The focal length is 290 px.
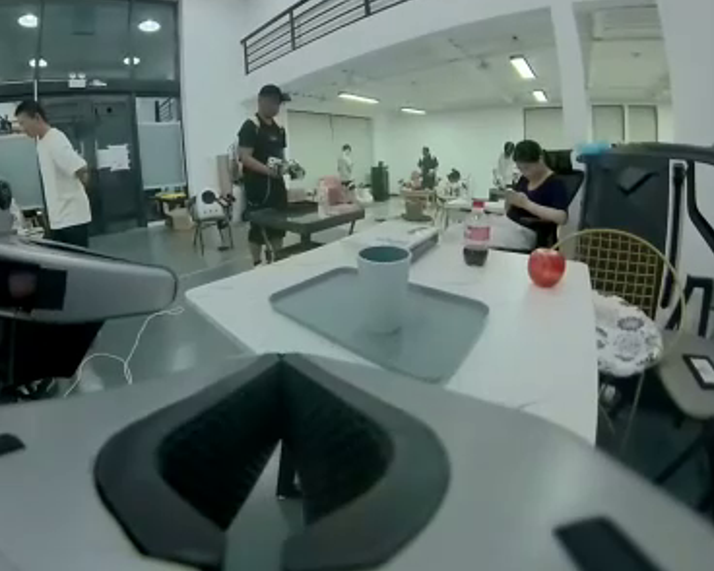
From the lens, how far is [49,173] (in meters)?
1.00

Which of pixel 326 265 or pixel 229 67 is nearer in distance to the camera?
pixel 326 265

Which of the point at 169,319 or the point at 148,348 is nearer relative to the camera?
the point at 148,348

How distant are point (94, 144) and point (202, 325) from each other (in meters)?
4.37

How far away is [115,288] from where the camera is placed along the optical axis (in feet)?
0.35

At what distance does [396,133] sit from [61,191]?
6184mm

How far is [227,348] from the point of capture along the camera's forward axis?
159.5 centimetres

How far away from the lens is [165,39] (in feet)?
11.27

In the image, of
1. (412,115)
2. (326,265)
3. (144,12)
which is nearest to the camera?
(326,265)

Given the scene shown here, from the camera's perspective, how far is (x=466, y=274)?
2.277 ft

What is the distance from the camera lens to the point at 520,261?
75.5 centimetres

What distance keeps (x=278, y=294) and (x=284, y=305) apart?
0.03 m

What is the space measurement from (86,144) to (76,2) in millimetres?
2684

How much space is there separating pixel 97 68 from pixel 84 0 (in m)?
1.39

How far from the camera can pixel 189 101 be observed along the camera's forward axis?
4.03 metres

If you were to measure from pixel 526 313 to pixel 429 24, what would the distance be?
3.36m

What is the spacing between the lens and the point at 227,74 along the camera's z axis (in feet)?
14.38

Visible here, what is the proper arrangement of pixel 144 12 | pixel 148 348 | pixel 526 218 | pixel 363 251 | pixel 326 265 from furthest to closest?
1. pixel 144 12
2. pixel 526 218
3. pixel 148 348
4. pixel 326 265
5. pixel 363 251

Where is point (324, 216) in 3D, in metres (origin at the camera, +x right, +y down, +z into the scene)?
(-0.190, -0.423, 1.786)

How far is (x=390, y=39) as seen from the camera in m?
2.72

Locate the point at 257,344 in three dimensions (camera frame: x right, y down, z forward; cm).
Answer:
(-14.6, 9.3, 43.1)

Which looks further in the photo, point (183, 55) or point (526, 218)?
point (183, 55)

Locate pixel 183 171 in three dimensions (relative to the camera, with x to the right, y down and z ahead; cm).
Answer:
(-327.9, -210.2, 464.4)
